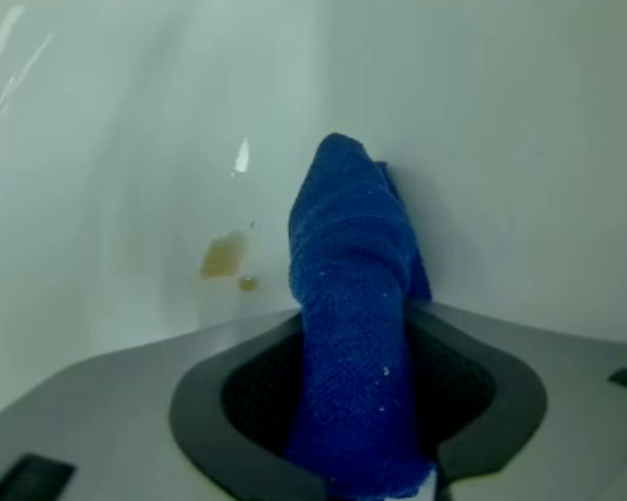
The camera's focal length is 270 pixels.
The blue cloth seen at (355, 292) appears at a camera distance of eight centimetres.
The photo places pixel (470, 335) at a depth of seven centimetres.
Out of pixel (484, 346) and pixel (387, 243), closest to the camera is pixel (484, 346).
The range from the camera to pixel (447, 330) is eight centimetres.
